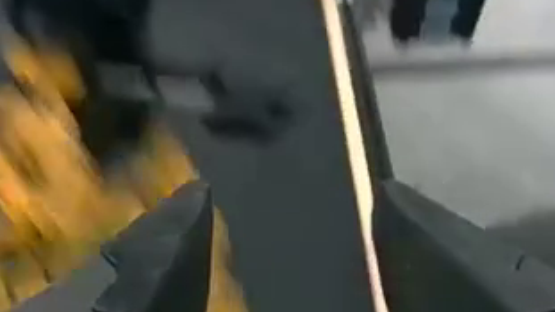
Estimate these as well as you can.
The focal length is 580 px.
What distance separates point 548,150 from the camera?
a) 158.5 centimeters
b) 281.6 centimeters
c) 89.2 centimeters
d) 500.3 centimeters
a
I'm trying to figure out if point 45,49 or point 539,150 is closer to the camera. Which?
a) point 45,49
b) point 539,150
a
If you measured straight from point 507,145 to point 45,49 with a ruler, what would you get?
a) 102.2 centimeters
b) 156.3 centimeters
b
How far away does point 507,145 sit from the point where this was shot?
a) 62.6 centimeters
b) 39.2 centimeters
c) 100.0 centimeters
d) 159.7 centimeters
d
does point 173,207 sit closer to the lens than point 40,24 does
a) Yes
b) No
a
